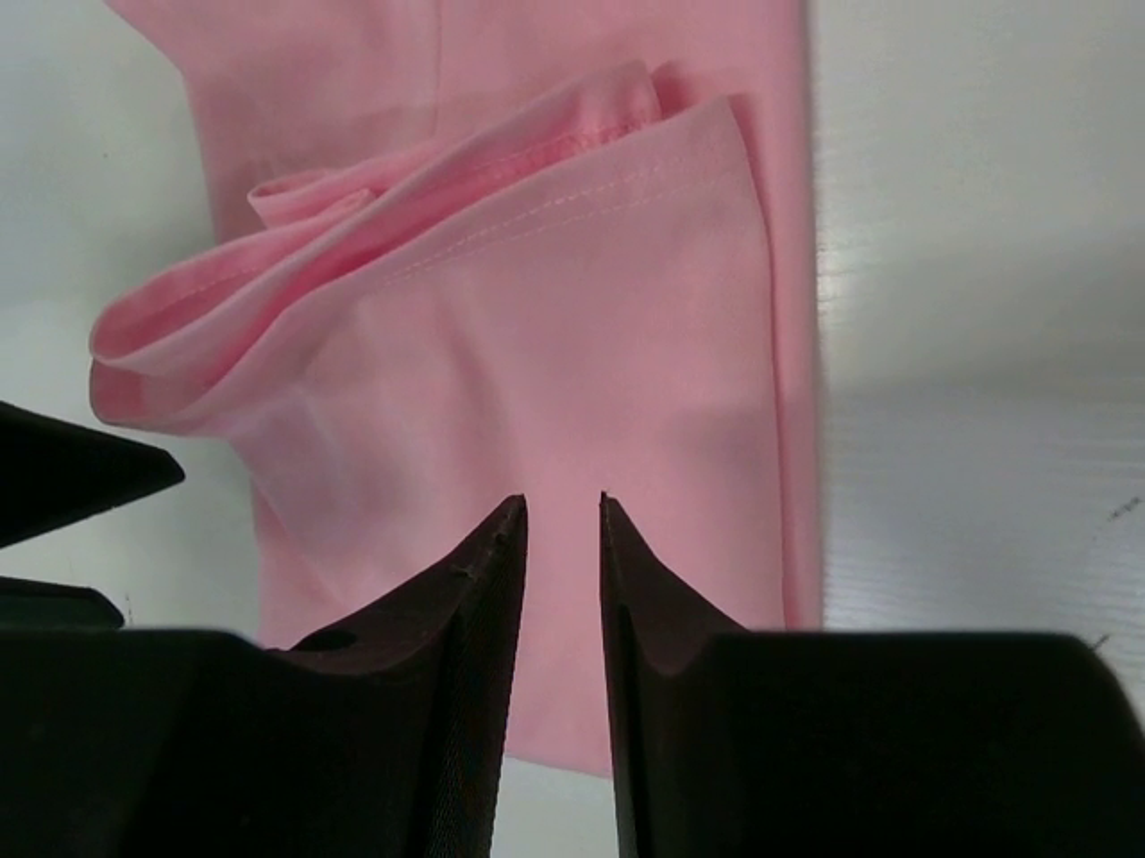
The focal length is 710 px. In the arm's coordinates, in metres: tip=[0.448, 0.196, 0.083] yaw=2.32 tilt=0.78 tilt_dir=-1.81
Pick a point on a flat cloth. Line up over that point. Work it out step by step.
Flat cloth: pixel (562, 501)
Going straight down, the gripper lands at: (677, 442)
Gap right in the picture ≈ -0.039 m
Gap up in the picture ≈ -0.025 m
Picture right, in the arm's axes = (cos(yaw), sin(yaw)) = (cos(2.32), sin(2.32)) = (-0.681, 0.732)
Picture up, in the arm's axes = (-sin(yaw), cos(yaw)) = (-0.732, -0.681)
Move = gap right · picture right + gap up · picture up = -0.039 · (-0.681, 0.732) + (-0.025) · (-0.732, -0.681) = (0.045, -0.012) m
Target = tip + move = (0.448, 0.196) + (0.045, -0.012) = (0.493, 0.184) m
Distance to move = √(0.045² + (-0.012)²) = 0.047 m
Already lined up (within 0.02 m)? 0.047 ≥ 0.02, so no
